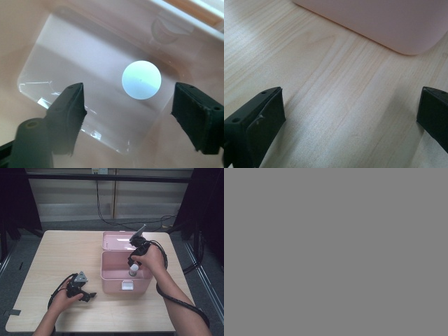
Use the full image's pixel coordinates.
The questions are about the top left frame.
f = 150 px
[INFO] distance camera to the round white cap @ x=141, y=80: 6 in
[INFO] the spot at pixel x=11, y=137 depth: 6 in
[INFO] the spot at pixel x=153, y=73 distance to camera: 6 in
[INFO] depth of the spot at pixel x=35, y=70: 9 in
[INFO] distance camera to the spot at pixel x=219, y=85: 4 in
[INFO] distance from the round white cap @ x=141, y=80 to the spot at pixel x=90, y=81: 3 in
[INFO] farther object (the spot at pixel x=90, y=81 | the spot at pixel x=217, y=132): the spot at pixel x=90, y=81
